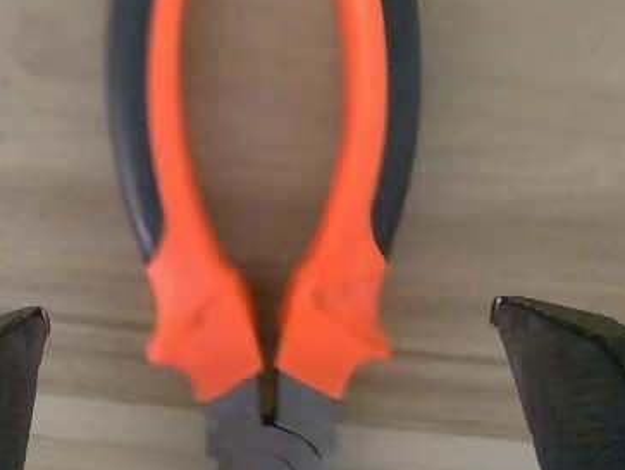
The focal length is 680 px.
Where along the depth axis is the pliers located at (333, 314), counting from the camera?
12.0 centimeters

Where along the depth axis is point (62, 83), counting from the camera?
12.4 centimeters

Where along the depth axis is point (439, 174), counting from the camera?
13.2 centimeters

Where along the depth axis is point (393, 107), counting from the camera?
11.9 centimeters

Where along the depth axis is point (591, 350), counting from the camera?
8.6 centimeters

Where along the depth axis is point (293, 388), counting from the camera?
12.3 centimeters

